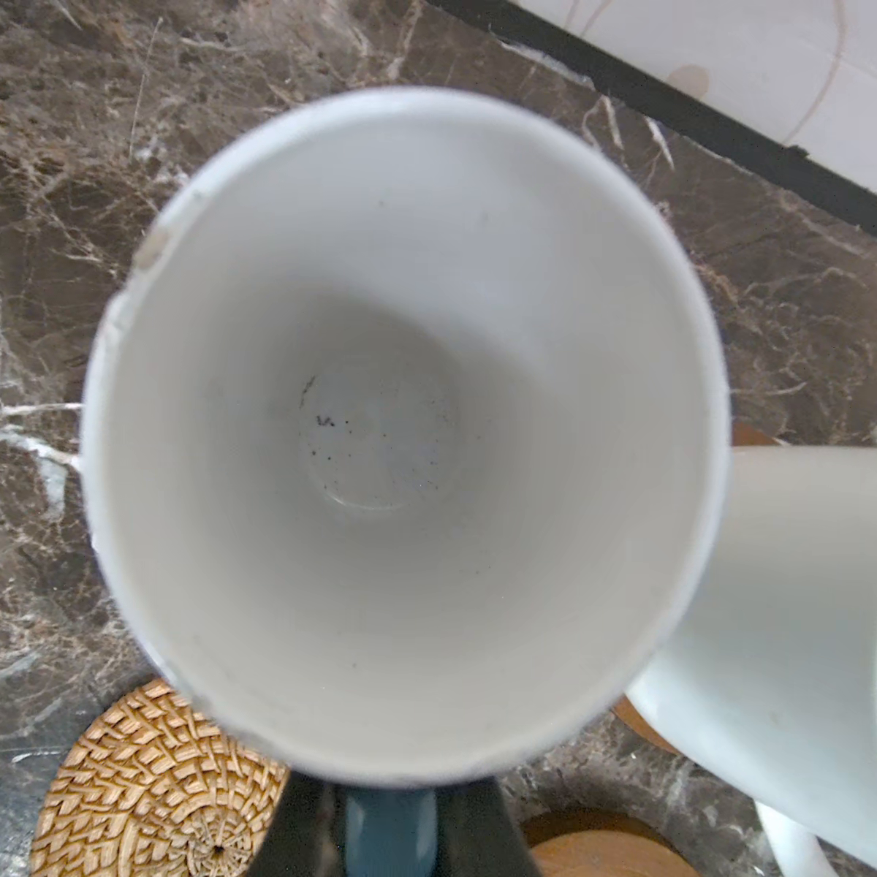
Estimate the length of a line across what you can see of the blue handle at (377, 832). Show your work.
Actual span ≈ 1.1 cm
Endpoints: (346, 832), (435, 832)
Span in the image = 435 − 346 = 89 px
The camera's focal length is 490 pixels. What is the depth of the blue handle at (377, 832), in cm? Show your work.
Depth = focal length × actual span / span in the image = 490 × 1.1 / 89 = 6.1 cm
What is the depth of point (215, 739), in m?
0.156
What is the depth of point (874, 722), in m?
0.084
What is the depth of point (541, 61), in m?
0.194
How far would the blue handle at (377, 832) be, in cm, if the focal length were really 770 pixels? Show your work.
Depth = focal length × actual span / span in the image = 770 × 1.1 / 89 = 9.5 cm
